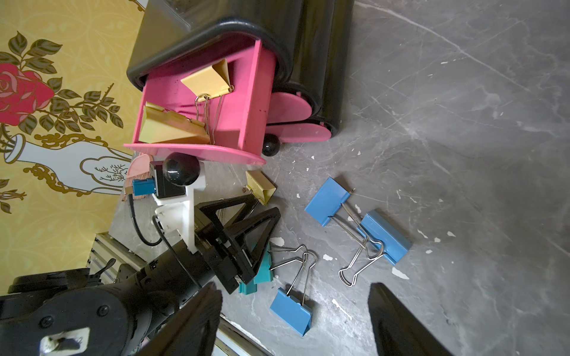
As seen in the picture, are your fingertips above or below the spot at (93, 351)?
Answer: above
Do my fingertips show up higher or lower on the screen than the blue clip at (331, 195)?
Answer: lower
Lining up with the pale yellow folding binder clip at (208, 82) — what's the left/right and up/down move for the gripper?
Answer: 78 mm left, 80 mm up
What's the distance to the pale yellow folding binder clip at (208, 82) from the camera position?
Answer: 185 mm
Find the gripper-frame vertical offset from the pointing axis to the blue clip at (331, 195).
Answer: 41 mm down
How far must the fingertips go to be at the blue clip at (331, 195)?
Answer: 164 mm
